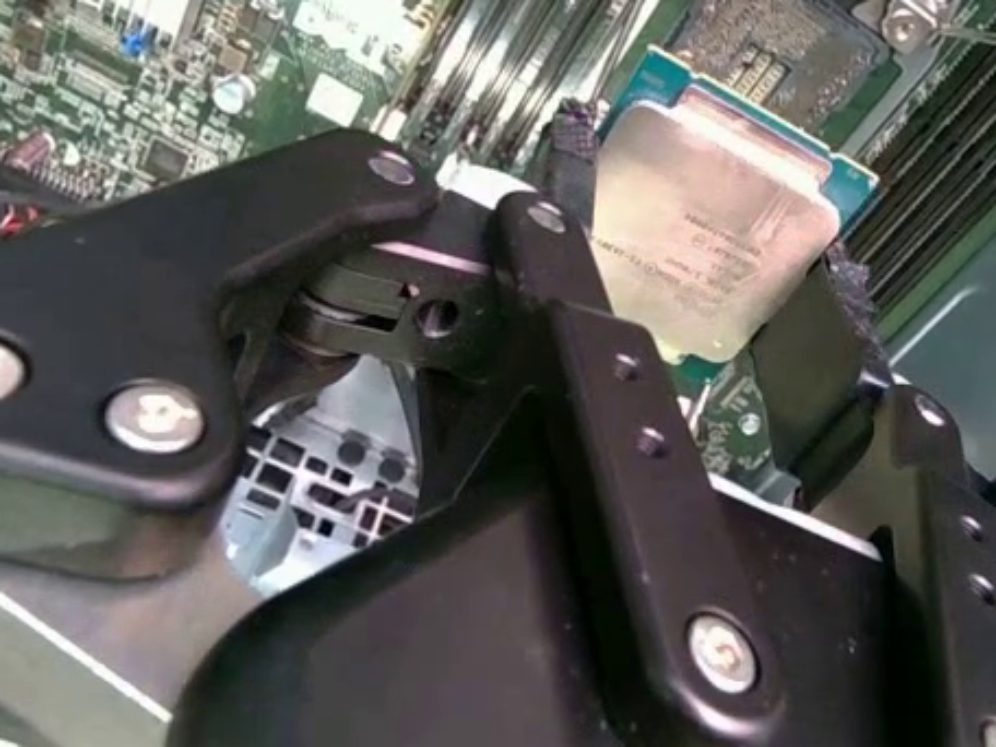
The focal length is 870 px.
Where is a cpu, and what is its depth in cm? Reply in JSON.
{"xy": [721, 210], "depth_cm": 14.3}
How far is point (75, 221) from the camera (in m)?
0.072
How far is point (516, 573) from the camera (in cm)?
6.8
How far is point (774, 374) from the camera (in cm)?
14.8
